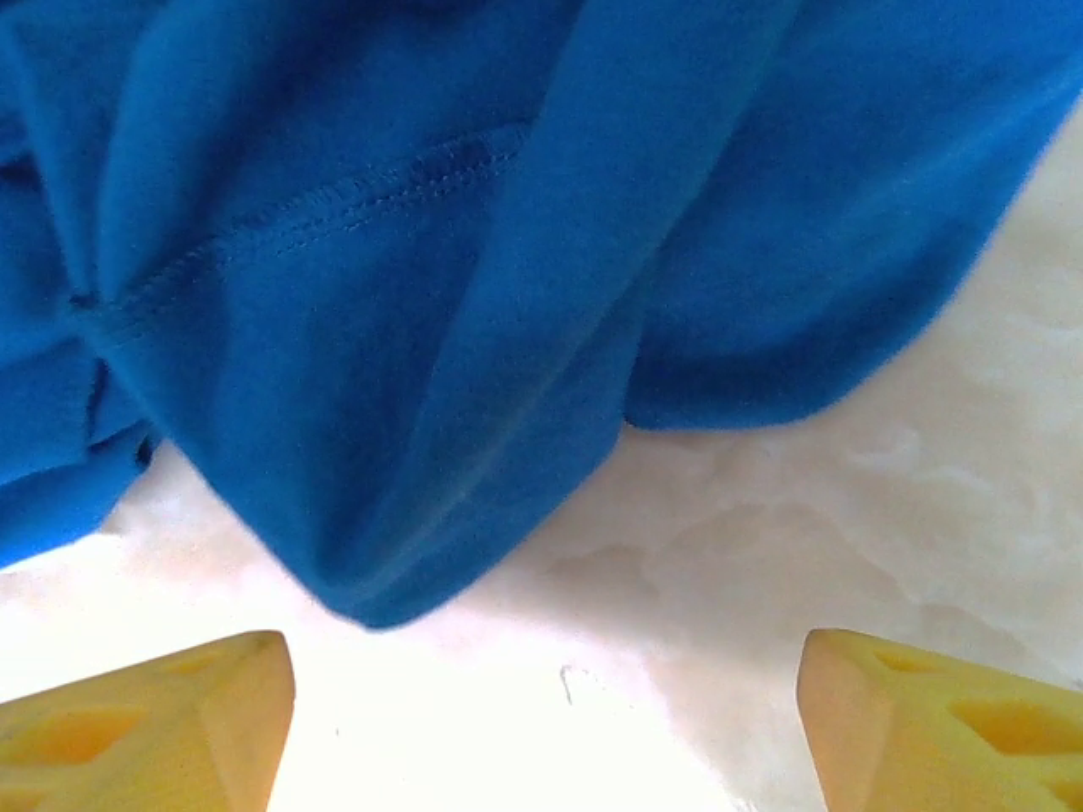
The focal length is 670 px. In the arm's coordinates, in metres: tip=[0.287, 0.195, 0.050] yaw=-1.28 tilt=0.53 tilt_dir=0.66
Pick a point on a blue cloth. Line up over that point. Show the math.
Blue cloth: pixel (381, 254)
Spot straight below the gripper: (586, 599)
Offset right in the picture ≈ -0.024 m
Offset up in the picture ≈ 0.059 m
Picture right, in the arm's axes = (cos(yaw), sin(yaw)) = (cos(-1.28), sin(-1.28)) = (0.287, -0.958)
Picture up, in the arm's axes = (-sin(yaw), cos(yaw)) = (0.958, 0.287)
Move = offset right × picture right + offset up × picture up = -0.024 × (0.287, -0.958) + 0.059 × (0.958, 0.287) = (0.050, 0.040) m
Goal = tip + move = (0.287, 0.195) + (0.050, 0.040) = (0.337, 0.235) m
Length of the move = √(0.050² + 0.040²) = 0.064 m
Lined up before moving (within 0.02 m)? 0.064 ≥ 0.02, so no
